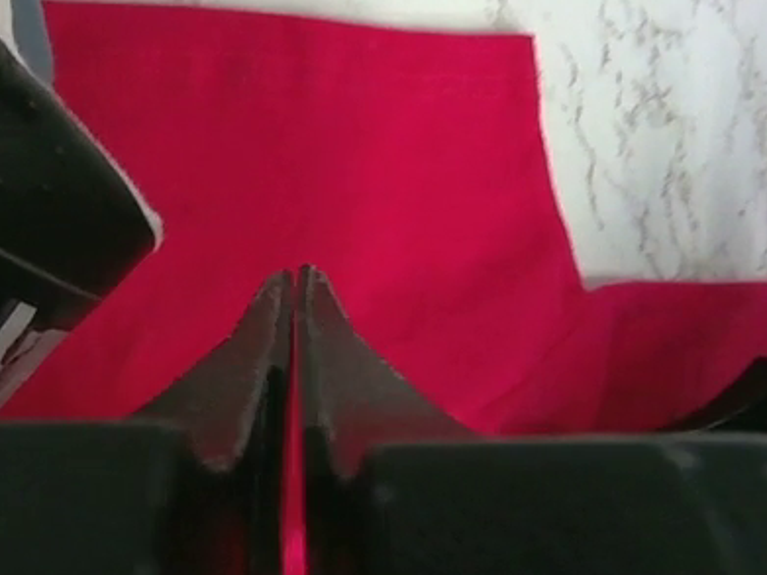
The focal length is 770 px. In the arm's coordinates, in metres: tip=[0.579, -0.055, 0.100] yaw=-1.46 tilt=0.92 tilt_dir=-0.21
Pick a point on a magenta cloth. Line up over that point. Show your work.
Magenta cloth: pixel (371, 154)
Spot straight below the gripper: (190, 254)
Gap right in the image ≈ 0.059 m
Gap up in the image ≈ 0.030 m
Image right, in the arm's axes = (cos(yaw), sin(yaw)) = (cos(-1.46), sin(-1.46)) = (0.111, -0.994)
Image up, in the arm's axes = (-sin(yaw), cos(yaw)) = (0.994, 0.111)
Move = gap right * image right + gap up * image up = 0.059 * (0.111, -0.994) + 0.030 * (0.994, 0.111) = (0.036, -0.055) m
New position = tip + move = (0.579, -0.055) + (0.036, -0.055) = (0.615, -0.110) m
Distance to move = sqrt(0.036^2 + (-0.055)^2) = 0.066 m
Lined up before the move (within 0.02 m)? 0.066 >= 0.02, so no
